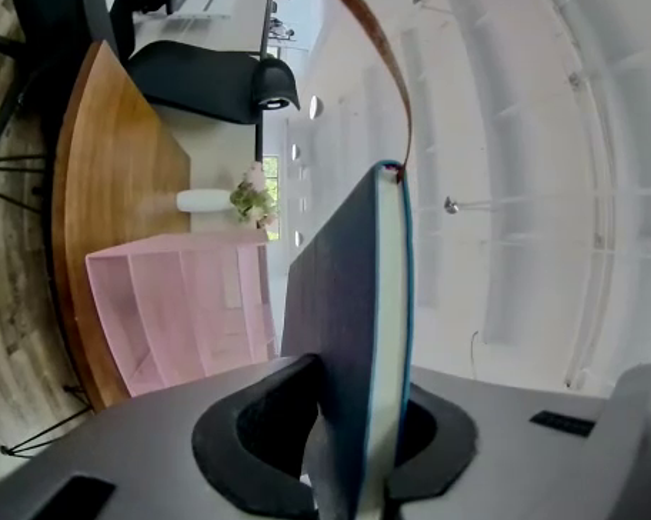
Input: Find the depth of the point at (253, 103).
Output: Depth: 0.606 m.
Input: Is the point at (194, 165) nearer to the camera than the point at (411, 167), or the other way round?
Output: The point at (194, 165) is nearer.
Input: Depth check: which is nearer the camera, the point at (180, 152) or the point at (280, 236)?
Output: Going with the point at (180, 152).
